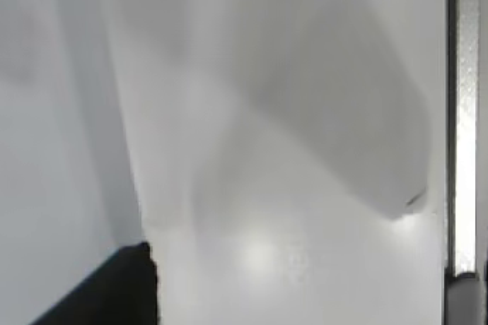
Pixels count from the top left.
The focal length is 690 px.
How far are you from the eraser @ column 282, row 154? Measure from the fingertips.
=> Around 1.1 inches.
